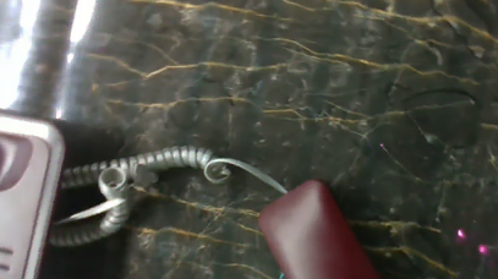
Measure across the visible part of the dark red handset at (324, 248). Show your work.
Real span ~ 4.6 cm
Opposite edges: (282, 272), (352, 233)
Span in pixels = sqrt((352 - 282)**2 + (272 - 233)**2) = 80 px
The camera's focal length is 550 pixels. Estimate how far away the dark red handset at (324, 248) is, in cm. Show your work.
Distance = focal length * real span / span in pixels = 550 * 4.6 / 80 = 31.6 cm
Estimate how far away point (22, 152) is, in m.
0.315
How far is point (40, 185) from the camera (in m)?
0.313
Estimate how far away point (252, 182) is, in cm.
34.8
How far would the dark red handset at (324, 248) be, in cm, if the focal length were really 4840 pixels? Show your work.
Distance = focal length * real span / span in pixels = 4840 * 4.6 / 80 = 278.3 cm
